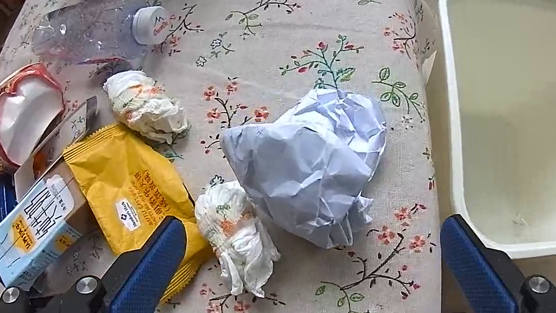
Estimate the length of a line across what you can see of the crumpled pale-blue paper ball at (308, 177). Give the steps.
True span ≈ 7.5 cm
Opposite edges: (253, 204), (385, 142)
Apparent span = √((385 − 253)² + (204 − 142)²) = 146 px
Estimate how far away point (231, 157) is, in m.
0.14
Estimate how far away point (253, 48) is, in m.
0.22
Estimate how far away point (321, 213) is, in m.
0.13
